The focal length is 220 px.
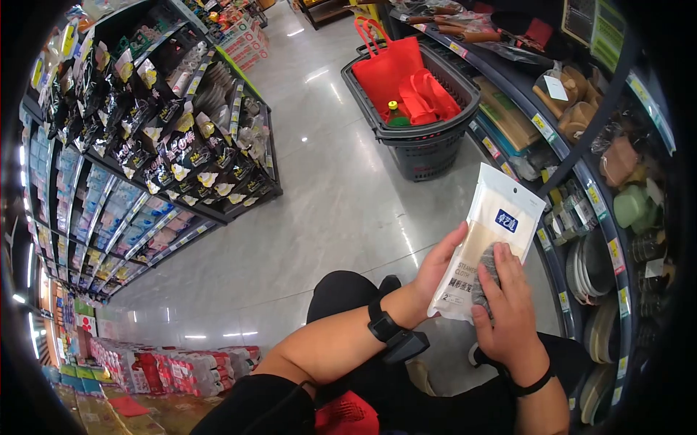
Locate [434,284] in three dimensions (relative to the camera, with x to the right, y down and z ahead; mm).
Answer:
(115, 95, 251)

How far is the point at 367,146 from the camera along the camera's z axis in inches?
45.54

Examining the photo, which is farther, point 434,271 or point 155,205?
point 155,205

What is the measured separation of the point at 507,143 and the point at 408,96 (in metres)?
0.465

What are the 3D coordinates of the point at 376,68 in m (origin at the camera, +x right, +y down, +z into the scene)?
(0.129, -0.540, 0.728)

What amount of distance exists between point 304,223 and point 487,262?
963mm

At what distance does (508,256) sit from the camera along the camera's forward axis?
9.17 inches

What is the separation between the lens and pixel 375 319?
0.287 meters

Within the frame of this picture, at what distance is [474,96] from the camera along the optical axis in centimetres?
54.9

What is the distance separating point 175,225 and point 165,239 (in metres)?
0.180

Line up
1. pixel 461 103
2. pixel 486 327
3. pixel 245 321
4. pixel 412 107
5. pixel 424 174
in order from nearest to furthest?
pixel 486 327, pixel 461 103, pixel 412 107, pixel 424 174, pixel 245 321

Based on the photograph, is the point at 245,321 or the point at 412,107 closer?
the point at 412,107

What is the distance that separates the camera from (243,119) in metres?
1.305

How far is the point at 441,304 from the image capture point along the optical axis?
0.815 ft

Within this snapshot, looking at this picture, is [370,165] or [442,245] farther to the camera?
[370,165]

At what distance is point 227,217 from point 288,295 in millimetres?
696

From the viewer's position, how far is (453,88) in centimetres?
64.2

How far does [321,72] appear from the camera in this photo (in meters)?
1.606

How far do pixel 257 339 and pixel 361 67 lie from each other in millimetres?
1394

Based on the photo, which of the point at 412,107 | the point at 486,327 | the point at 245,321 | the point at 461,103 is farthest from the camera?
the point at 245,321

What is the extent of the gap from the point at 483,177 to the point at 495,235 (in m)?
0.081

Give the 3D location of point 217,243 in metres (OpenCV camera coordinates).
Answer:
(-0.873, 0.241, 1.364)

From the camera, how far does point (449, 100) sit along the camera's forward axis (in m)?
0.576
